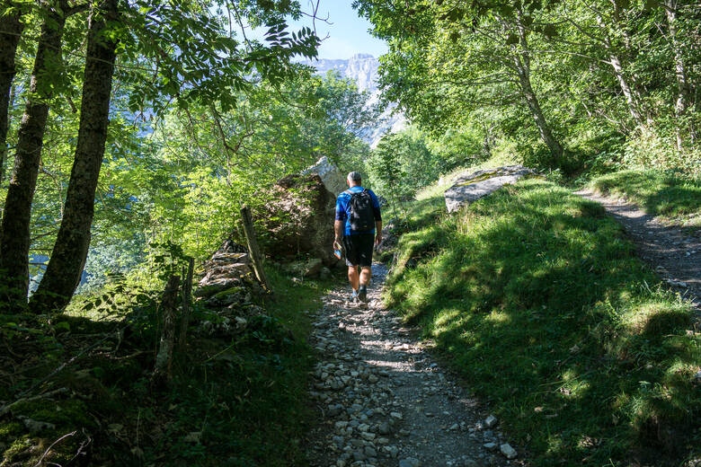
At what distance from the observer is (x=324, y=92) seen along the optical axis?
43.8 metres

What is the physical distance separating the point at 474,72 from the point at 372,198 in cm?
1129

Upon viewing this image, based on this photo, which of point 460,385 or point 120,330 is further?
point 460,385

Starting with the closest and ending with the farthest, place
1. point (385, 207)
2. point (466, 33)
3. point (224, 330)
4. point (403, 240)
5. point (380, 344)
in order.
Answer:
point (224, 330) → point (380, 344) → point (403, 240) → point (466, 33) → point (385, 207)

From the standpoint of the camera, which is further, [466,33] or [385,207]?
[385,207]

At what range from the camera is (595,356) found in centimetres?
388

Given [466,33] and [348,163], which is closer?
[466,33]

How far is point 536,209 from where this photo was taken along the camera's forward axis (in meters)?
7.68

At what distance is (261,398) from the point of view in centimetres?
359

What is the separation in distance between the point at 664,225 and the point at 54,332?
33.0 feet

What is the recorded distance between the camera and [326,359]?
5.26 meters

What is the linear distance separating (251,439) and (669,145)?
13.7 m

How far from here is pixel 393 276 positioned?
8.41 meters

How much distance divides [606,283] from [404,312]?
133 inches

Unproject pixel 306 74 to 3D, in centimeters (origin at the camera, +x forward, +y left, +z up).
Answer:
(570, 75, 266)

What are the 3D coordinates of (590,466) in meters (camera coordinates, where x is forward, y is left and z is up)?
(2.88, -2.04, -1.97)

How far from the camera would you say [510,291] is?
5.50m

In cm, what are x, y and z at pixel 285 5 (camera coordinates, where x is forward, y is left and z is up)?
(390, 75, 262)

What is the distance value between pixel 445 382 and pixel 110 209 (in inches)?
392

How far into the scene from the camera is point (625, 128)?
13422 mm

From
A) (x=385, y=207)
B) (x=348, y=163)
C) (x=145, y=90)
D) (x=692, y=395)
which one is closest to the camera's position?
(x=692, y=395)

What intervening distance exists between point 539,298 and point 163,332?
5028 millimetres

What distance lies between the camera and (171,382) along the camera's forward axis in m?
3.19
